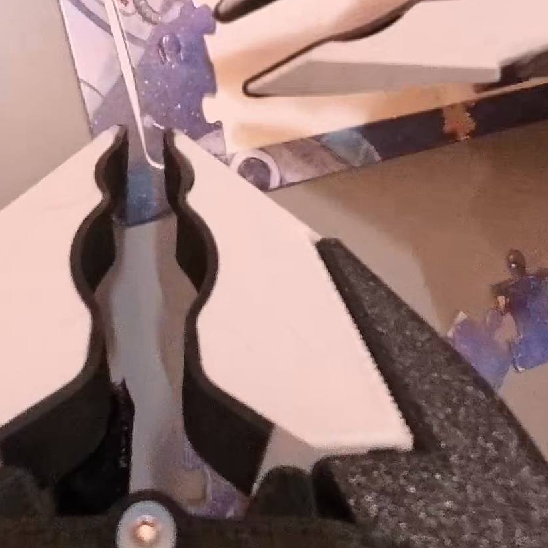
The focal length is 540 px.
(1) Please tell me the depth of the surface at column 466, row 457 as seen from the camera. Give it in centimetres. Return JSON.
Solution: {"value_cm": 7.3}
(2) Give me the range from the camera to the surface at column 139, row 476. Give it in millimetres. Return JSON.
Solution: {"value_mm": 165}
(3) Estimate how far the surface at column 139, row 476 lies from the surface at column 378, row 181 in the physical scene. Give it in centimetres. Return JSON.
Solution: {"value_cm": 12.7}
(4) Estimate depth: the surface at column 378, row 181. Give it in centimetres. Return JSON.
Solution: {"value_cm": 20.3}
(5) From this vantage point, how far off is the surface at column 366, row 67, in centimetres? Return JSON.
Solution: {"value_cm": 14.2}
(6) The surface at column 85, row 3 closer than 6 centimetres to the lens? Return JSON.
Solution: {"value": false}
